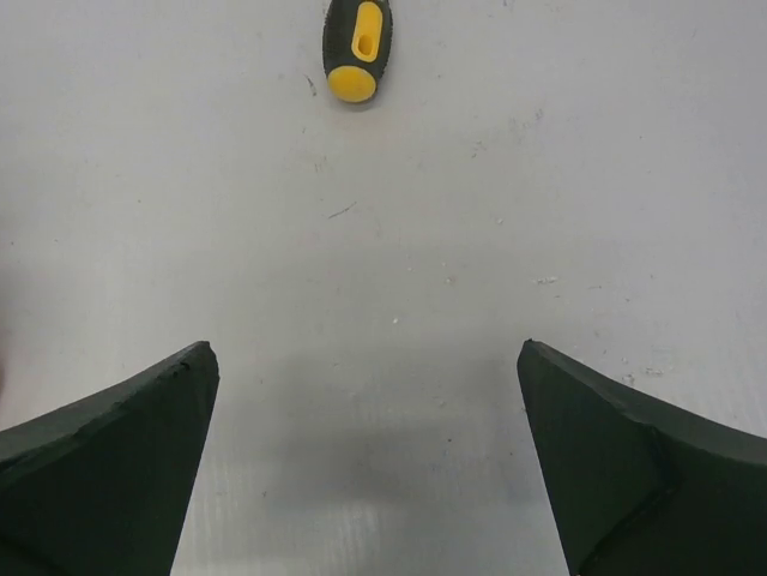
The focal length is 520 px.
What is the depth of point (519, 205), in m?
0.215
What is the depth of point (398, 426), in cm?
19.6
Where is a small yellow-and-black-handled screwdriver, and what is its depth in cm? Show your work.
Position in the image: (356, 27)
Edges: (322, 51), (388, 51)
Apparent span = 388 - 322 = 66 px
True span: about 2.8 cm
Depth = focal length * true span / apparent span = 520 * 2.8 / 66 = 22.1 cm
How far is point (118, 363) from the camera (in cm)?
21.9
